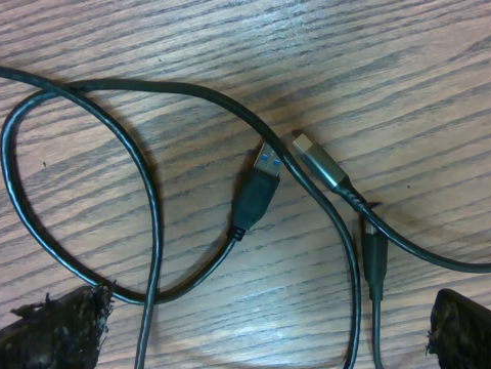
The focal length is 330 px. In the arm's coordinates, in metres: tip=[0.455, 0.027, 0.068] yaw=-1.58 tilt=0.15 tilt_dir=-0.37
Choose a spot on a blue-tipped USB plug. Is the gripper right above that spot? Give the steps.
Blue-tipped USB plug: pixel (260, 178)
Where the gripper would land: (265, 218)
Gap right in the picture ≈ -0.002 m
Gap up in the picture ≈ 0.019 m
Picture right, in the arm's axes = (cos(yaw), sin(yaw)) = (cos(-1.58), sin(-1.58)) = (-0.009, -1.000)
Picture up, in the arm's axes = (-sin(yaw), cos(yaw)) = (1.000, -0.009)
Move = gap right × picture right + gap up × picture up = -0.002 × (-0.009, -1.000) + 0.019 × (1.000, -0.009) = (0.019, 0.002) m
Goal = tip + move = (0.455, 0.027) + (0.019, 0.002) = (0.474, 0.029) m
Length of the move = √(0.019² + 0.002²) = 0.019 m
Lined up (within 0.02 m)? 0.019 < 0.02, so yes
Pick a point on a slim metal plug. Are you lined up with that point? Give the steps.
Slim metal plug: pixel (318, 165)
Where the gripper would land: (265, 218)
Gap right in the picture ≈ 0.024 m
Gap up in the picture ≈ 0.025 m
Picture right, in the arm's axes = (cos(yaw), sin(yaw)) = (cos(-1.58), sin(-1.58)) = (-0.009, -1.000)
Picture up, in the arm's axes = (-sin(yaw), cos(yaw)) = (1.000, -0.009)
Move = gap right × picture right + gap up × picture up = 0.024 × (-0.009, -1.000) + 0.025 × (1.000, -0.009) = (0.025, -0.024) m
Goal = tip + move = (0.455, 0.027) + (0.025, -0.024) = (0.480, 0.003) m
Length of the move = √(0.025² + (-0.024)²) = 0.035 m
Lined up (within 0.02 m)? 0.035 ≥ 0.02, so no
